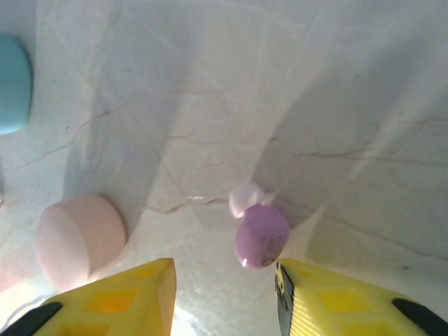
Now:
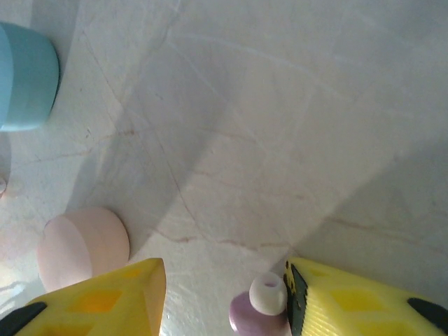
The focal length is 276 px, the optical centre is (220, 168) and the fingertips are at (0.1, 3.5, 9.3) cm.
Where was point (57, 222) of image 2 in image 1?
[49, 213]
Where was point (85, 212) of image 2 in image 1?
[76, 201]
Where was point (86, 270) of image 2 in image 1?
[84, 258]
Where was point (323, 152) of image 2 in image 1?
[287, 88]
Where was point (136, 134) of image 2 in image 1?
[111, 113]
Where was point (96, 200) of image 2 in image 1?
[86, 189]
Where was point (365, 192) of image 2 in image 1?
[333, 119]
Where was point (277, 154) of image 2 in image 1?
[245, 100]
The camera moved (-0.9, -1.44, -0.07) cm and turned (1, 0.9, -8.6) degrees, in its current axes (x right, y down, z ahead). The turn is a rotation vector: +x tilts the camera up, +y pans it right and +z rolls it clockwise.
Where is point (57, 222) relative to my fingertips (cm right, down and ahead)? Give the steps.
Match in image 1: (49, 213)
Lens distortion: small
Without the rotation = (49, 213) rotated by (-1, -0.9, 8.6) degrees = (37, 192)
Parallax in y = 192 − 222 = -30 px
Pixels from centre = 192 − 168 = 24 px
Depth = (focal length × move down − pixels from centre × move ahead) / parallax = (276 × (-1.44) − 24 × (-0.07)) / (-30) = (-397.44 − (-1.68)) / (-30) = -395.76 / (-30) = 13.2 cm
Right of the camera = (x − centre x) × depth / focal length = (57 − 220) × 13.2 / 276 = -7.8 cm
Down from the camera = (y − centre y) × depth / focal length = (222 − 168) × 13.2 / 276 = 2.6 cm
Offset = (right, down, depth) − fingertips = (-7.8, 2.6, 13.2) − (0.1, 3.5, 9.3) = (-7.9, -0.9, 3.9) cm
Between the fingers? no
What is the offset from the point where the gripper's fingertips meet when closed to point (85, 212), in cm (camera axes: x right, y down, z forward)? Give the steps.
Match in image 1: (76, 201)
Lens distortion: small
Without the rotation = (76, 201) rotated by (-1, -0.9, 8.6) degrees = (66, 184)
Parallax in y = 184 − 212 = -28 px
Pixels from centre = 184 − 168 = 16 px
Depth = (focal length × move down − pixels from centre × move ahead) / parallax = (276 × (-1.44) − 16 × (-0.07)) / (-28) = (-397.44 − (-1.12)) / (-28) = -396.32 / (-28) = 14.2 cm
Right of the camera = (x − centre x) × depth / focal length = (85 − 220) × 14.2 / 276 = -6.9 cm
Down from the camera = (y − centre y) × depth / focal length = (212 − 168) × 14.2 / 276 = 2.3 cm
Offset = (right, down, depth) − fingertips = (-6.9, 2.3, 14.2) − (0.1, 3.5, 9.3) = (-7.0, -1.2, 4.9) cm
Between the fingers? no
